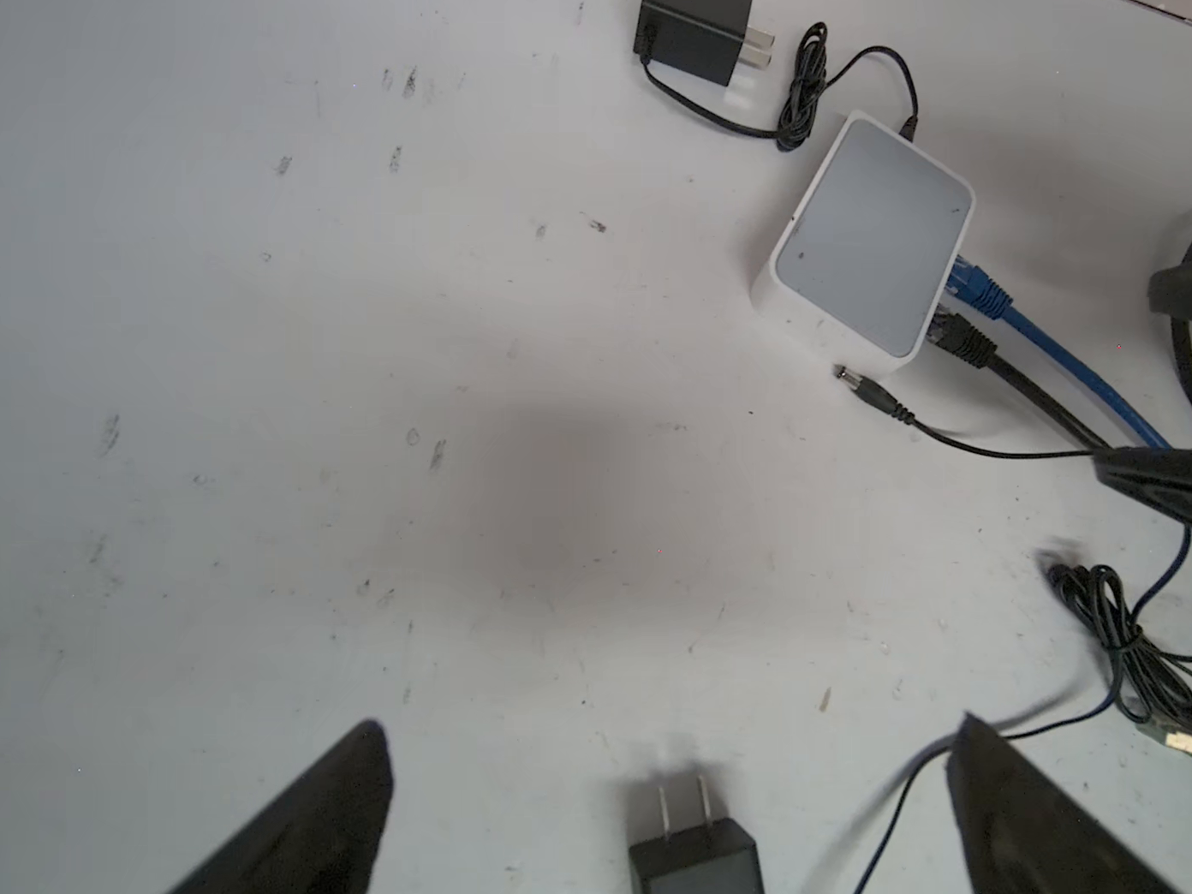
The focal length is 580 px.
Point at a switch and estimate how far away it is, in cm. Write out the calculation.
Location: (871, 237)
Opposite edges: (796, 210), (942, 293)
Size in the image = √((942 − 796)² + (293 − 210)²) = 168 px
Real size ≈ 7.0 cm
Depth = focal length × real size / size in the image = 580 × 7.0 / 168 = 24.2 cm
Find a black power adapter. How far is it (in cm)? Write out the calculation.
Location: (697, 875)
Opposite edges: (631, 873), (758, 857)
Size in the image = √((758 − 631)² + (873 − 857)²) = 128 px
Real size ≈ 3.6 cm
Depth = focal length × real size / size in the image = 580 × 3.6 / 128 = 16.3 cm
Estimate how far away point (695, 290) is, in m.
0.244
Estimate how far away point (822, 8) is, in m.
0.314
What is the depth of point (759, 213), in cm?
26.3
